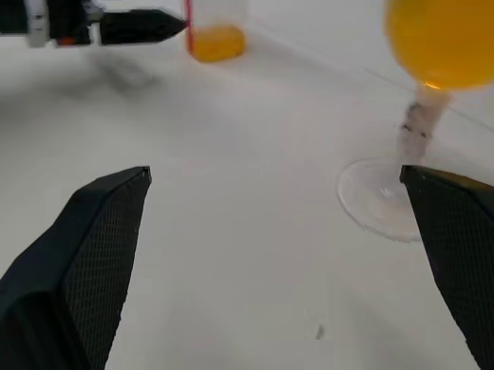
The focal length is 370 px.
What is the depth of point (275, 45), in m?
0.400
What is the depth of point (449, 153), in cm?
26.8
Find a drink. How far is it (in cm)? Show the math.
Location: (217, 43)
Edges: (189, 43), (245, 43)
Size in pixels = 245 - 189 = 56 px
Physical size ~ 5.8 cm
Depth = focal length * physical size / size in pixels = 370 * 5.8 / 56 = 38.3 cm
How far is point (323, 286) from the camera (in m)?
0.184
